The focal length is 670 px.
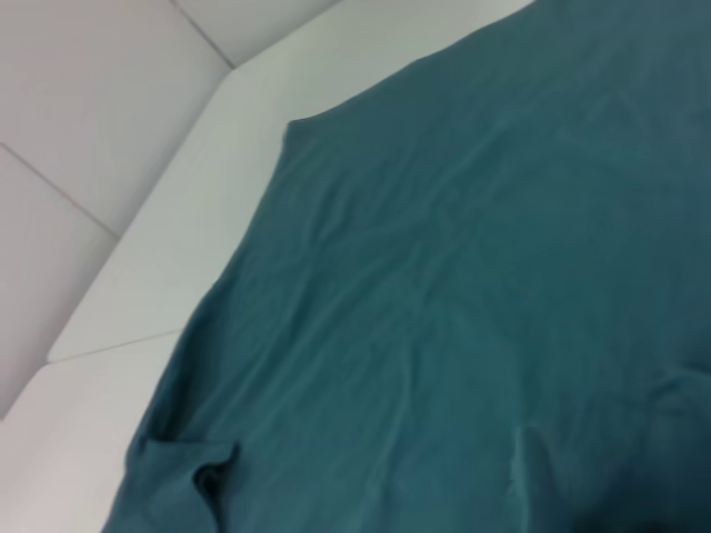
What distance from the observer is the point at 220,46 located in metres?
1.137

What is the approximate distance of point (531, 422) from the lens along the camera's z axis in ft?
1.062

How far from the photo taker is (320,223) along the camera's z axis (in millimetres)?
595

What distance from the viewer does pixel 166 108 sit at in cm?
107.2

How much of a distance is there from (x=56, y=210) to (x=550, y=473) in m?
0.817

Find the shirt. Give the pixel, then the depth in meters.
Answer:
(467,278), 0.421 meters

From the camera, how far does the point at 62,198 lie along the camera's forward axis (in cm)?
93.2

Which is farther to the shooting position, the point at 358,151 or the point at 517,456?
the point at 358,151

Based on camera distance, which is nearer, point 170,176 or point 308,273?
point 308,273

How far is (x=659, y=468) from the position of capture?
27.0 cm

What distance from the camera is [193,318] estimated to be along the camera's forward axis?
595mm

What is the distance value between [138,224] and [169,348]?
367mm

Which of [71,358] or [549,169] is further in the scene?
[71,358]

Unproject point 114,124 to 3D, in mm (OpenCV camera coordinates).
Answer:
(-366, -214, 1005)

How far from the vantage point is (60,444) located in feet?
2.136

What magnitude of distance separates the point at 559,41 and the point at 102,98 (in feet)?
2.332

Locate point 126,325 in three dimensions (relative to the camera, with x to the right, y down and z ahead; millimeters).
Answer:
(-257, 62, 737)

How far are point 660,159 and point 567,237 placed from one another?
6.6cm
